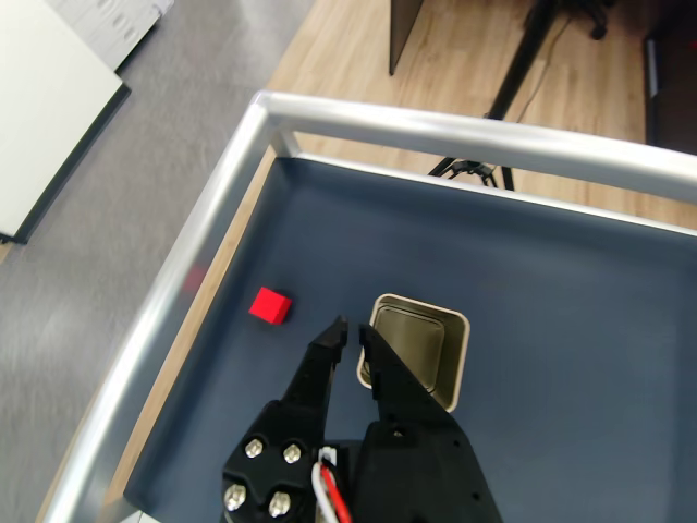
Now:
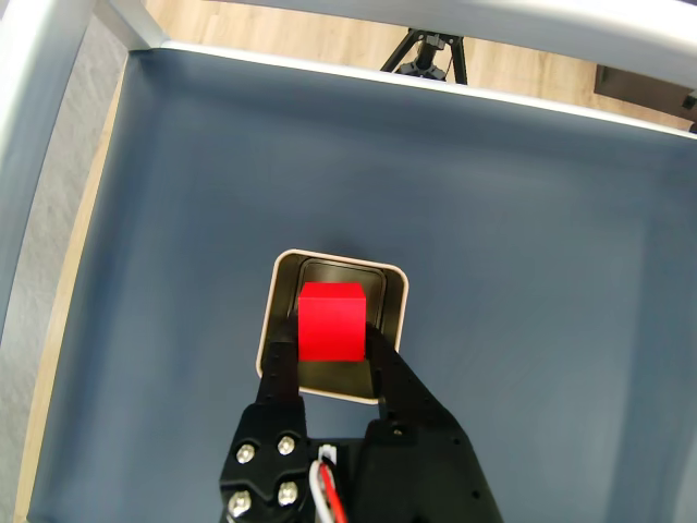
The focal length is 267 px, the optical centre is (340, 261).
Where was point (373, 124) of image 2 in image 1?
[442, 215]
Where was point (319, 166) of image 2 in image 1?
[399, 242]
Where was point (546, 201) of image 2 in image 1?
[587, 284]
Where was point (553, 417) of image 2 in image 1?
[599, 479]
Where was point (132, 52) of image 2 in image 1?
[277, 158]
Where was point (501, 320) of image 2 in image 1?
[549, 383]
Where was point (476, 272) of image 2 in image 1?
[526, 338]
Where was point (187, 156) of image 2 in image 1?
[304, 228]
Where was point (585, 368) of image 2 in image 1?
[628, 436]
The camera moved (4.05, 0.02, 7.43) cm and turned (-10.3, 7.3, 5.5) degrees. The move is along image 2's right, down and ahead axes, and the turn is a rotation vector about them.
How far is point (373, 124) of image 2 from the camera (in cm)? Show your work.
Same point in image 1: (442, 215)
Lens distortion: small
With the camera's turn undone = (442, 215) rotated by (10.3, -7.3, -5.5) degrees = (402, 158)
Parallax in y = 158 - 124 = 34 px
Pixels from centre = 158 - 261 = -103 px
Depth = (focal length * move down - pixels from centre * move ahead) / parallax = (267 * 0.02 - (-103) * 7.43) / 34 = (5.34 - (-765.29)) / 34 = 770.63 / 34 = 22.7 cm
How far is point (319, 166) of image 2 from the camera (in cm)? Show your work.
Same point in image 1: (399, 242)
Lens distortion: small
With the camera's turn undone = (399, 242) rotated by (10.3, -7.3, -5.5) degrees = (361, 189)
Parallax in x = 361 - 319 = 42 px
Pixels from centre = 361 - 340 = 21 px
Depth = (focal length * move right - pixels from centre * move ahead) / parallax = (267 * 4.05 - 21 * 7.43) / 42 = (1081.35 - 156.03) / 42 = 925.32 / 42 = 22.0 cm
